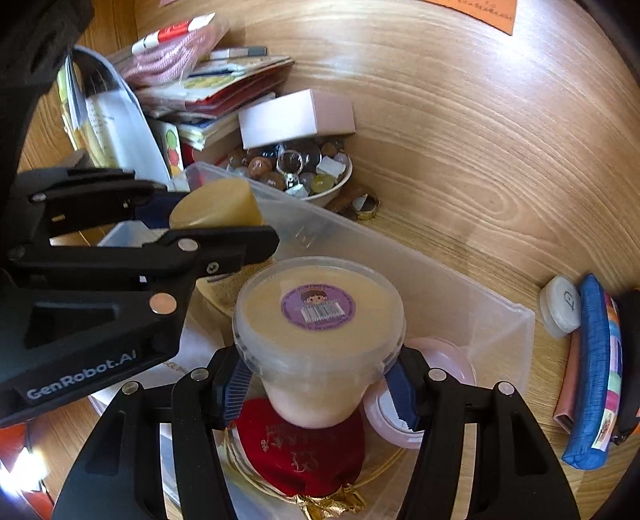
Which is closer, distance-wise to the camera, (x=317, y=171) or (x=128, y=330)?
(x=128, y=330)

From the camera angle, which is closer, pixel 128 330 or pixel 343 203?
pixel 128 330

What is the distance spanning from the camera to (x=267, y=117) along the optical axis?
0.517 feet

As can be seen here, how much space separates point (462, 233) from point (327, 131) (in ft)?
0.553

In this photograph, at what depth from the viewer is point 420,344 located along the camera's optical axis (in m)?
0.110

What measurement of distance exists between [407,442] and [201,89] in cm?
25.3

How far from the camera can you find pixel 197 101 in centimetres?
12.5

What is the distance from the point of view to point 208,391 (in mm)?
70

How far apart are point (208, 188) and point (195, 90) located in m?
0.099

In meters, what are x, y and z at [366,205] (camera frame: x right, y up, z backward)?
(0.051, 0.061, -0.240)

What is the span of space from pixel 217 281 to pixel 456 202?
215mm

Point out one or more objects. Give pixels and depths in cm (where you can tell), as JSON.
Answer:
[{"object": "red pouch", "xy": [303, 452], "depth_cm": 10.5}, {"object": "pink jar", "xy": [399, 424]}, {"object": "cream-filled clear tub", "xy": [316, 312]}]

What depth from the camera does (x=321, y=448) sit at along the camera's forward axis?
0.351 feet

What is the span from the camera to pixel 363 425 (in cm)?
12.7

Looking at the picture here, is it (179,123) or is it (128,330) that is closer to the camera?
(128,330)

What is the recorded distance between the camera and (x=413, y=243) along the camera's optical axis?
225 mm

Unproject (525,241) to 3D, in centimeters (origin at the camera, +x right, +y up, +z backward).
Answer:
(21.3, 2.5, -18.2)

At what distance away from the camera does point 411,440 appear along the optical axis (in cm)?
9.8
